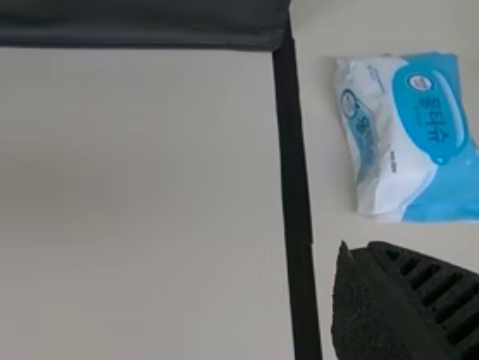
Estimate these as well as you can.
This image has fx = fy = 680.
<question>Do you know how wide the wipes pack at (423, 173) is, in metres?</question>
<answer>0.08 metres.</answer>
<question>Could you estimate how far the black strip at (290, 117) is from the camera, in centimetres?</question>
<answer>52 centimetres.</answer>
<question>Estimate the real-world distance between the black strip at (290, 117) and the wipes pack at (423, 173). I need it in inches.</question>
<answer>5 inches.</answer>
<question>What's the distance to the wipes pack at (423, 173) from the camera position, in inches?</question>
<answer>17 inches.</answer>
